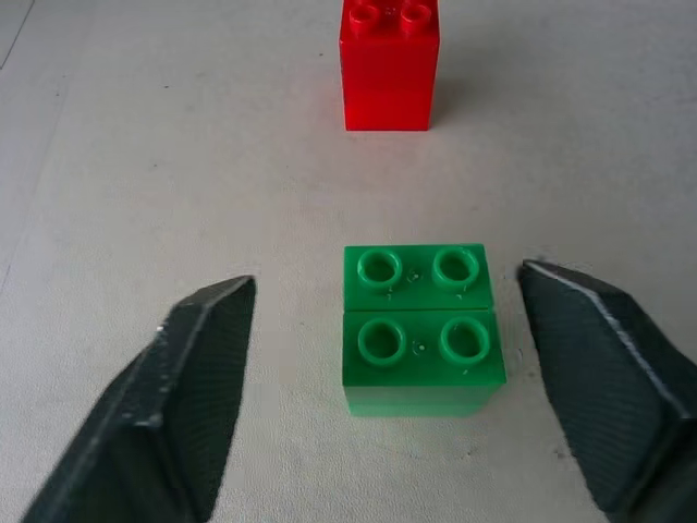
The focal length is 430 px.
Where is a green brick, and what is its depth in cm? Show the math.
Pixel: (420, 326)
Edges: (343, 331), (497, 328)
Size in the image = sqrt((497 - 343)**2 + (331 - 328)**2) = 154 px
Actual size ~ 3.1 cm
Distance = focal length * actual size / size in the image = 430 * 3.1 / 154 = 8.7 cm
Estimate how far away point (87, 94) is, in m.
0.17
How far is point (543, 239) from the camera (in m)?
0.13
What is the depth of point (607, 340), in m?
0.07
